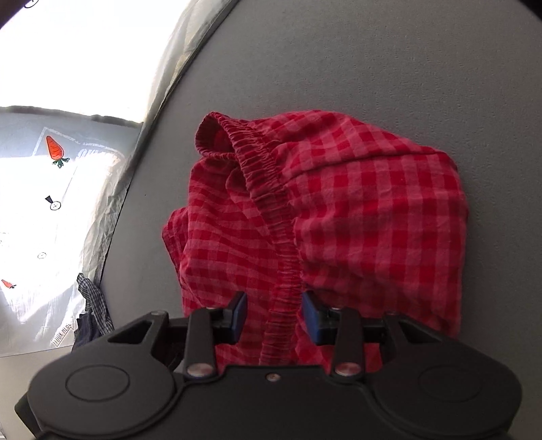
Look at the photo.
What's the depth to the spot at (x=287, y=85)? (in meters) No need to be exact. Close to 0.20 meters.
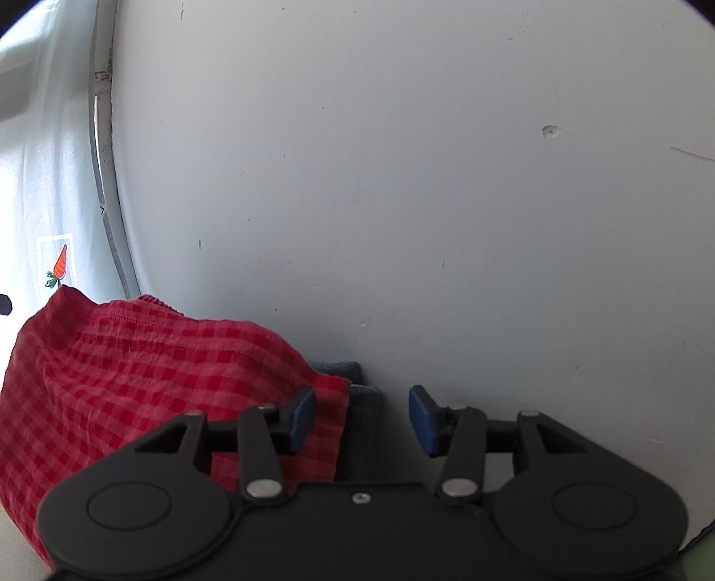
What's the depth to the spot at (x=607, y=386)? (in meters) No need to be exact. Close to 0.14 meters.
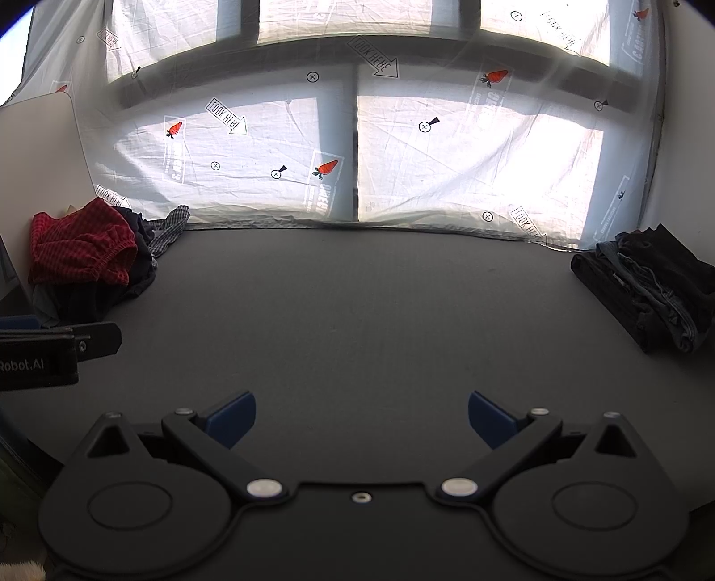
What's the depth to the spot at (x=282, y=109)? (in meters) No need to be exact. Close to 0.71 meters.
